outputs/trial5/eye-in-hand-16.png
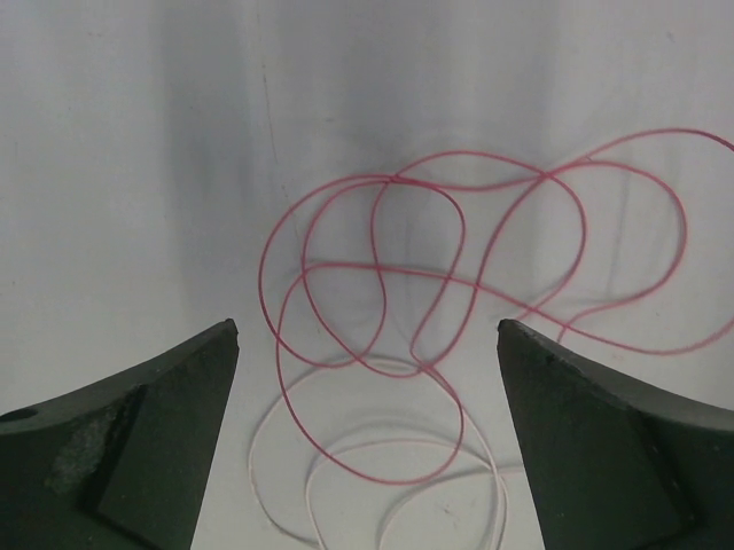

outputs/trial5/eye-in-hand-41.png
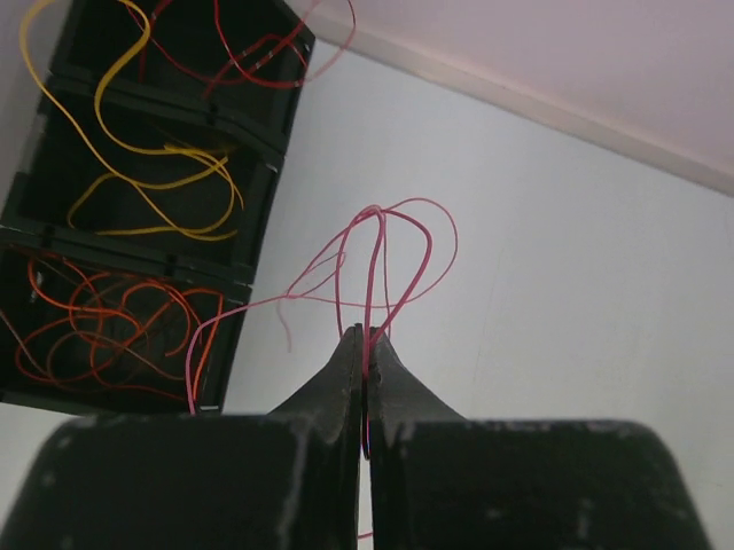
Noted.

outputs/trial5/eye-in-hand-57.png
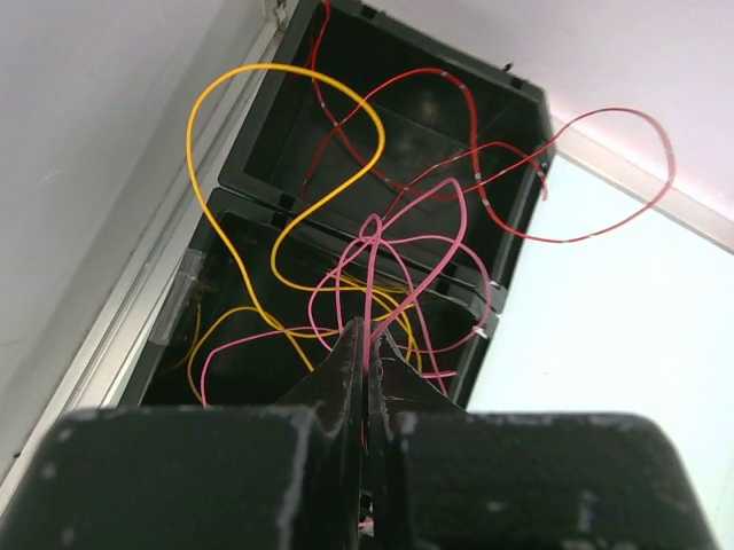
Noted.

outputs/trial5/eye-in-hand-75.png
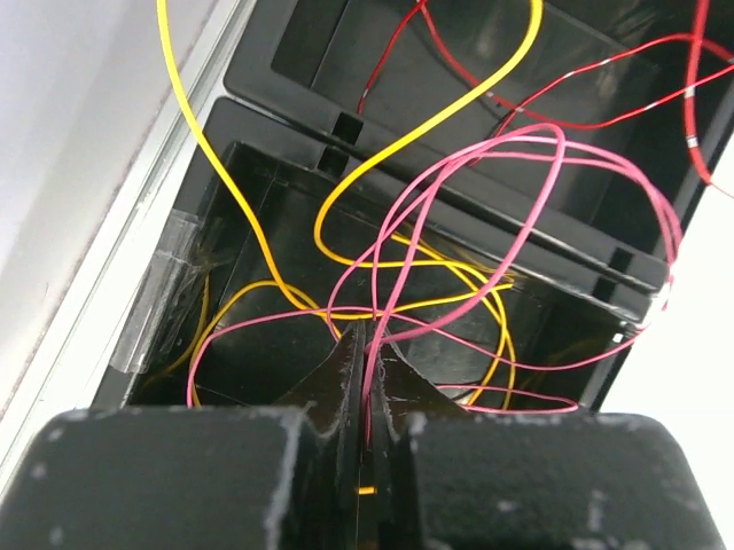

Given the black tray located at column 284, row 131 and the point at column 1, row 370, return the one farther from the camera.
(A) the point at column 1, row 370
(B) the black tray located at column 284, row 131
(A)

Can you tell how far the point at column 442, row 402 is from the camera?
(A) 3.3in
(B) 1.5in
(A)

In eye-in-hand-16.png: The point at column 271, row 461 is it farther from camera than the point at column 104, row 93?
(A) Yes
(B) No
(A)

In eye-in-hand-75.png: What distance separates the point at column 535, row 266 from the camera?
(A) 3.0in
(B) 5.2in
(B)

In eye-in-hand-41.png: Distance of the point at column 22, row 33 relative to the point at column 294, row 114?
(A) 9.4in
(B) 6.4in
(A)

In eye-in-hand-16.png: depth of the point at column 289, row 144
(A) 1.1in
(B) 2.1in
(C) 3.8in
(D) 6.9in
(D)

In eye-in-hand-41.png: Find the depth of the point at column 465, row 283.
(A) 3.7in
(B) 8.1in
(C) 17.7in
(C)

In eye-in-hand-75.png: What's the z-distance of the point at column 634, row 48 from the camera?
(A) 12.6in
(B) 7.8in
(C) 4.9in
(B)

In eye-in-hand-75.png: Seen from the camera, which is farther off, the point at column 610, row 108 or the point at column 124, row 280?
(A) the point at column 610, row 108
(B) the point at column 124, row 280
(B)

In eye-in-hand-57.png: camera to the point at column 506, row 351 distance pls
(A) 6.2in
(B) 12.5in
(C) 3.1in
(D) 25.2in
(B)

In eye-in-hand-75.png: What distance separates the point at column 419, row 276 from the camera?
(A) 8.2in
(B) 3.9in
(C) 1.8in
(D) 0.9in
(A)

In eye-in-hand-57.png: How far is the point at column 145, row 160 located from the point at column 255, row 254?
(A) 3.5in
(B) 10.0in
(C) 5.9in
(A)

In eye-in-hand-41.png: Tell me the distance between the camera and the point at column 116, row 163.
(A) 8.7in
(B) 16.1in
(B)

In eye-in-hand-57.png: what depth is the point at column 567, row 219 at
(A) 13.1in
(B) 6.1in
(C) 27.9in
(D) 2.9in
(A)

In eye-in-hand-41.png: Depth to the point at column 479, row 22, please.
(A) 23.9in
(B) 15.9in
(B)

